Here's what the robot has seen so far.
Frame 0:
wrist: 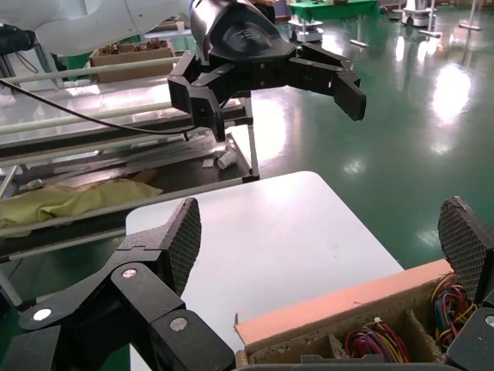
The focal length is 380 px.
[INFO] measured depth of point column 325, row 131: 295 centimetres
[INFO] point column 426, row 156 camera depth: 250 centimetres
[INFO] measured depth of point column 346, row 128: 295 centimetres
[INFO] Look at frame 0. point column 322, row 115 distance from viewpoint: 321 centimetres
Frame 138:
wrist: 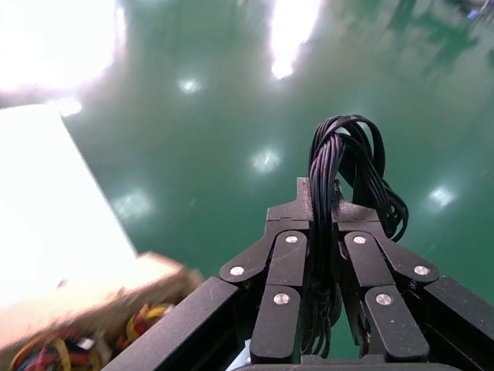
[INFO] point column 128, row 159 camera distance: 188 centimetres
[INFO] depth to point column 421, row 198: 206 centimetres
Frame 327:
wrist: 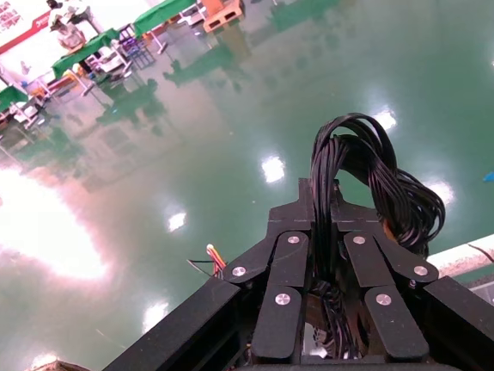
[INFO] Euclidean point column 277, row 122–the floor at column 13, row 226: 263 centimetres
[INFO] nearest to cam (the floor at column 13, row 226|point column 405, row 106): Point column 405, row 106
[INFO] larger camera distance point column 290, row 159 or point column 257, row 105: Point column 257, row 105
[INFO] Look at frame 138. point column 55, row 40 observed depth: 248 centimetres
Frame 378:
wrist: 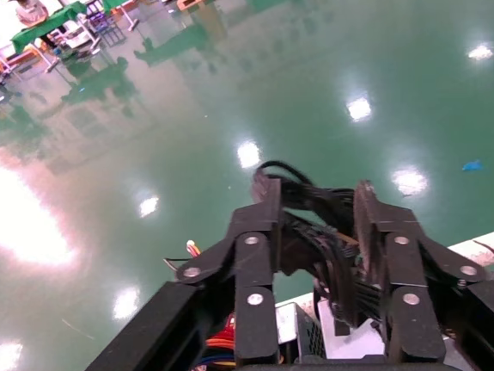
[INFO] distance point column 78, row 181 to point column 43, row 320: 124 centimetres
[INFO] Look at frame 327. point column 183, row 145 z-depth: 321 centimetres
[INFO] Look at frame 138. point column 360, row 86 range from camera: 287 centimetres
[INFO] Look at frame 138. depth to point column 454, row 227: 195 centimetres
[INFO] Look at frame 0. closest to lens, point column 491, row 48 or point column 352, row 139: Point column 352, row 139
